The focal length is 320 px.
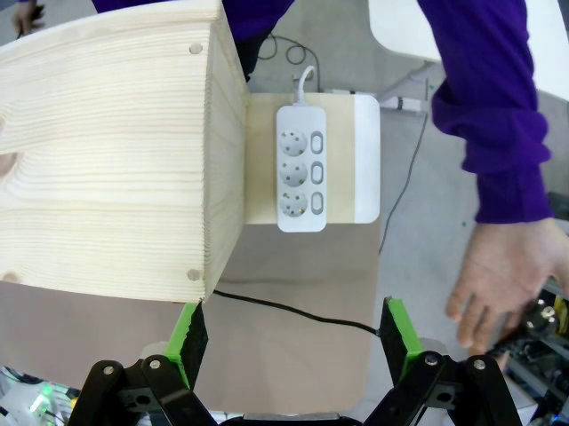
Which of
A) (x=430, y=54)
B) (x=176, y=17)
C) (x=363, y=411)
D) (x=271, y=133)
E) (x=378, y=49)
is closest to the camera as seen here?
(x=176, y=17)

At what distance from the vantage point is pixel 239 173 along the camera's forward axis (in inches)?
15.52

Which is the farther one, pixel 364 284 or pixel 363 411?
pixel 363 411

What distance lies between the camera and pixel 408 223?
148.6cm

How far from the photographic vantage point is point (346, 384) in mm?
592

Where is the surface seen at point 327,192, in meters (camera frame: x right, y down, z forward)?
(0.064, -0.042, 0.483)

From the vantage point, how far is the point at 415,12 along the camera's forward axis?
499 millimetres

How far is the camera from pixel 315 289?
0.558m

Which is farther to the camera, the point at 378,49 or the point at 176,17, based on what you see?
the point at 378,49

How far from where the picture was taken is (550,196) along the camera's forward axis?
1469 mm

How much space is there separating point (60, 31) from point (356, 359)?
0.662m

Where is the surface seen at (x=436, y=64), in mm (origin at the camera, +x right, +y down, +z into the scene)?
(426, -440, 768)

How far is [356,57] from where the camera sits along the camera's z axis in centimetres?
137.4

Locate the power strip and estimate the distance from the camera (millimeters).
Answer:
[300, 169], 436 millimeters

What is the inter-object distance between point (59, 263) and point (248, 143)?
1.080 ft

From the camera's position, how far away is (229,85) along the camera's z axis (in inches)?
10.52

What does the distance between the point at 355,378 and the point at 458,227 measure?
120.9 cm

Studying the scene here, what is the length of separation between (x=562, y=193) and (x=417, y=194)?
3.689ft
